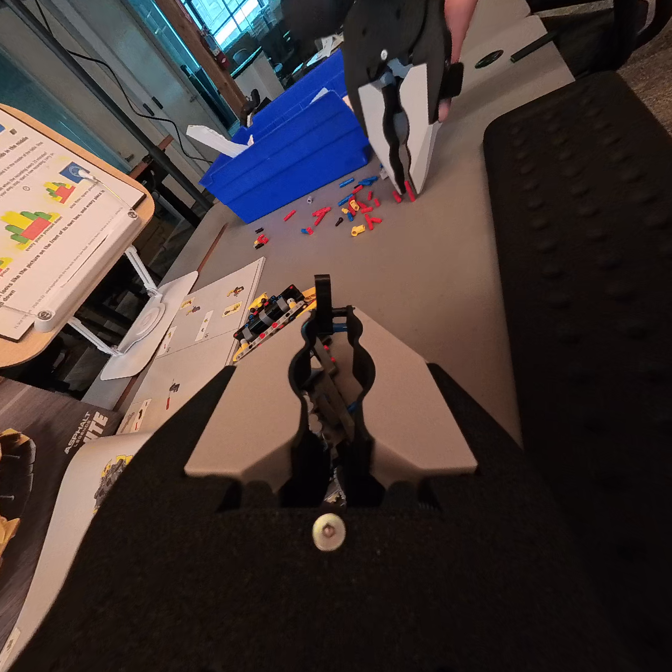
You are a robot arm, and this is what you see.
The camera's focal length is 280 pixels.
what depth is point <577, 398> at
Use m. 0.127 metres
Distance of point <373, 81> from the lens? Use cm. 25.3 centimetres
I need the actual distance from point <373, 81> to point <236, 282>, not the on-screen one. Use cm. 29.6 centimetres
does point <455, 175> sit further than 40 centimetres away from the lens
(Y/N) N
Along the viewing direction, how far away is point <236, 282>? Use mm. 430 millimetres
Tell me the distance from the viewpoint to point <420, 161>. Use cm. 27.1 centimetres
